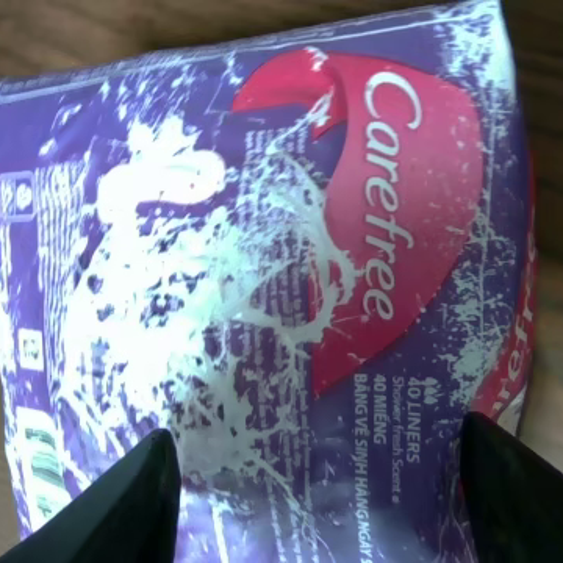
Camera frame question: should the TCP go up or down to point at the packet at 261,257?
Up
